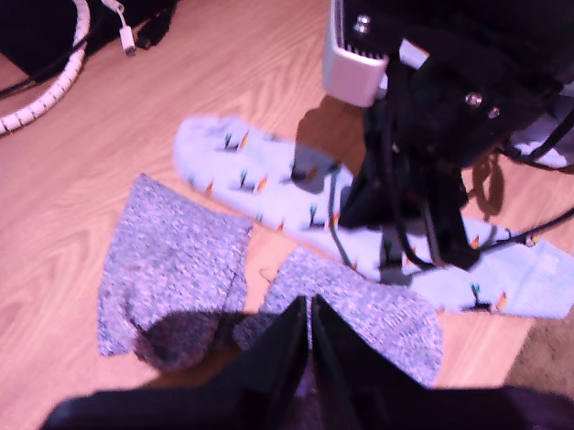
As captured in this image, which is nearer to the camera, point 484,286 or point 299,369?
point 299,369

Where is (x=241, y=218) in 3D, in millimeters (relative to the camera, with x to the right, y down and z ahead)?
(-33, 2, 299)

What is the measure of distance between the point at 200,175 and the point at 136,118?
9.6 cm

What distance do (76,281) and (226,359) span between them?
11.9cm

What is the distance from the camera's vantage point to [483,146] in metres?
0.213

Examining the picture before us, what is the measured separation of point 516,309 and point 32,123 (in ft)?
1.332

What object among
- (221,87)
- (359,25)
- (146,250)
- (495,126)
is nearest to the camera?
(359,25)

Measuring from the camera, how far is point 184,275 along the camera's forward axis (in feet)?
0.845

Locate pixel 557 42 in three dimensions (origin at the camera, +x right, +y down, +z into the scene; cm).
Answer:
(11.0, -7.0, 16.6)

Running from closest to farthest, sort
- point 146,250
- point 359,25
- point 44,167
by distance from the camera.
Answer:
point 359,25 → point 146,250 → point 44,167

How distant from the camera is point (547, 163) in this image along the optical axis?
0.325m

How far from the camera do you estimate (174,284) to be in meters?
0.254

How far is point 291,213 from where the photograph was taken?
1.028 ft

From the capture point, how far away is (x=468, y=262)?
193mm

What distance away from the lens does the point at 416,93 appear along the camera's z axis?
206mm

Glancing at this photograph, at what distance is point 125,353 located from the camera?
259 mm

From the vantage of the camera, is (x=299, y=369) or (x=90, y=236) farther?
(x=90, y=236)

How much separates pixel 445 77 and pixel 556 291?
0.173 meters

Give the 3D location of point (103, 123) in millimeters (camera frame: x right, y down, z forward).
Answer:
(-157, -79, 362)

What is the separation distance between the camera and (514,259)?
27.7 cm

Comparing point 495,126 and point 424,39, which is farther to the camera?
point 495,126

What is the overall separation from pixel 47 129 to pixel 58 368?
20.4cm

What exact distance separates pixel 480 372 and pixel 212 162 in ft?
0.771
